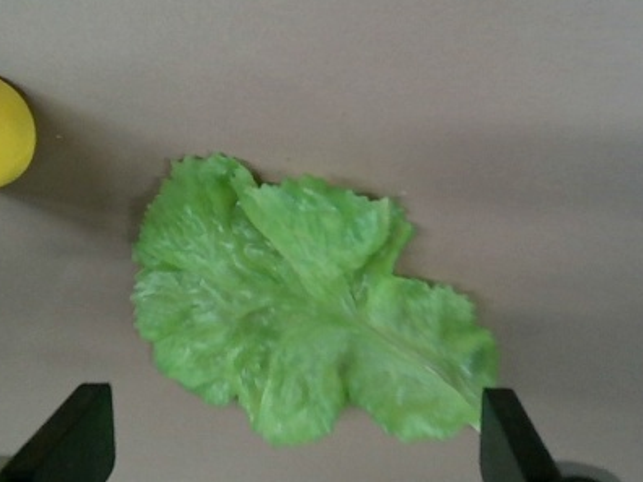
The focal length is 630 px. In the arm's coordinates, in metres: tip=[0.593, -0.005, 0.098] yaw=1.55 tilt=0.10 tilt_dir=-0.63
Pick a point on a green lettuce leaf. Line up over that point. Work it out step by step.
Green lettuce leaf: pixel (271, 304)
Going straight down, the gripper lands at: (326, 280)
Gap right in the picture: about -0.024 m
Gap up in the picture: about -0.012 m
Picture right, in the arm's axes = (cos(yaw), sin(yaw)) = (cos(1.55), sin(1.55)) = (0.021, 1.000)
Picture up, in the arm's axes = (-sin(yaw), cos(yaw)) = (-1.000, 0.021)
Move = gap right * picture right + gap up * picture up = -0.024 * (0.021, 1.000) + (-0.012) * (-1.000, 0.021) = (0.011, -0.024) m
Goal = tip + move = (0.593, -0.005) + (0.011, -0.024) = (0.604, -0.029) m
Length of the move = sqrt(0.011^2 + (-0.024)^2) = 0.026 m
Lined up already (within 0.02 m)? 0.026 >= 0.02, so no
